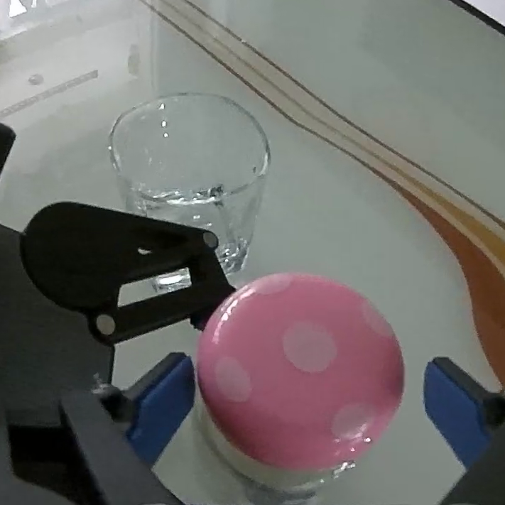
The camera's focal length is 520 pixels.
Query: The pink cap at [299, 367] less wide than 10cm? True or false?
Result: True.
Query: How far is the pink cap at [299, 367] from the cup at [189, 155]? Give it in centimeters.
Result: Roughly 18.9cm.
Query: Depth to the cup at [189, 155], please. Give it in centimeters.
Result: Roughly 30.0cm.
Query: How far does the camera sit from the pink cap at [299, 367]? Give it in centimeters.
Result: Roughly 14.5cm.
